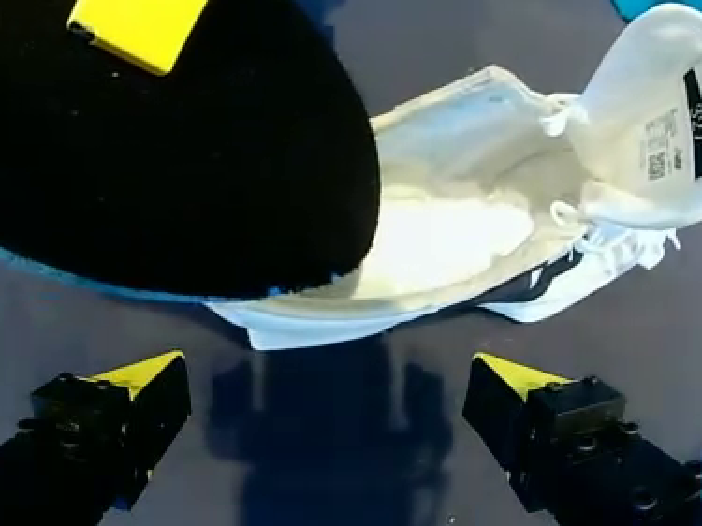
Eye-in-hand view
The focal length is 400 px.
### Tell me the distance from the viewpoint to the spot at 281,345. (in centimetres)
20.4 cm from the camera.

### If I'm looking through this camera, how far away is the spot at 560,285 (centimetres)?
Close to 18.3 cm.

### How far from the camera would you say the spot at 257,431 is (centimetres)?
20.4 cm or so.

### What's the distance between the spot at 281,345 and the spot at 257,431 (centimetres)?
Close to 5.4 cm.

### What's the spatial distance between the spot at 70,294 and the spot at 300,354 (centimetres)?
It's about 15.6 cm.

